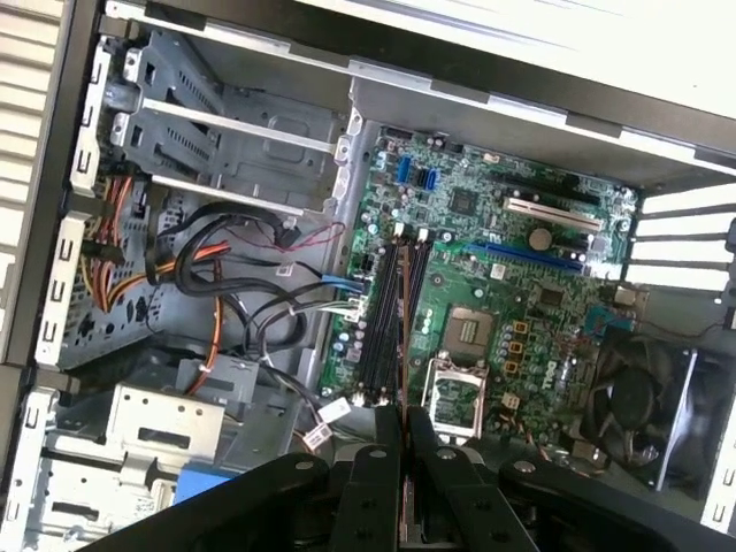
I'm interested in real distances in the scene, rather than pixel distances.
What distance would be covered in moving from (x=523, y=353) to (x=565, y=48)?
27.6 cm

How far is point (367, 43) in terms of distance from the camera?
0.232m

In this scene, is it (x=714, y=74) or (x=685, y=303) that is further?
(x=714, y=74)

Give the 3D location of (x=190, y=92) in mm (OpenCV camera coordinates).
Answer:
(-122, -128, 308)

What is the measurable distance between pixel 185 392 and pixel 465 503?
305mm

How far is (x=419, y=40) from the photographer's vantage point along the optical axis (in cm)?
23.2

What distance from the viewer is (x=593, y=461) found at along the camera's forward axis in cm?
38.4

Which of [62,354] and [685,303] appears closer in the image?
[62,354]

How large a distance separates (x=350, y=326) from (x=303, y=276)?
60mm

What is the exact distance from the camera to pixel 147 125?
263mm

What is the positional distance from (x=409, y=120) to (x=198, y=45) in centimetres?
15.7

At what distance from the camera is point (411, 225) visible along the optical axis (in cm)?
37.9

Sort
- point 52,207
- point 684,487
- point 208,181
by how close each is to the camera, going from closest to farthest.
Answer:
1. point 52,207
2. point 684,487
3. point 208,181

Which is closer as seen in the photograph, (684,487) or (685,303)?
(684,487)

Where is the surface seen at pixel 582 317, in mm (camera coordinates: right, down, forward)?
(195, 34, 412)

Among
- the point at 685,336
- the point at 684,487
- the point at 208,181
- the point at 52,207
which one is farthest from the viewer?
the point at 208,181

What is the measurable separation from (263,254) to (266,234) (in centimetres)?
1.8

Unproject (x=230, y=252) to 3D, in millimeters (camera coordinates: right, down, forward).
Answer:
(-118, -24, 388)

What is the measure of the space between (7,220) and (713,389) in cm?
54.6

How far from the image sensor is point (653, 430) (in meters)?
0.285

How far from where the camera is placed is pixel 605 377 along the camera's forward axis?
1.140ft

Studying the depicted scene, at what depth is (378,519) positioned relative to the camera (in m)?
0.082

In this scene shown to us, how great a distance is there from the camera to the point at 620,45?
1.334ft
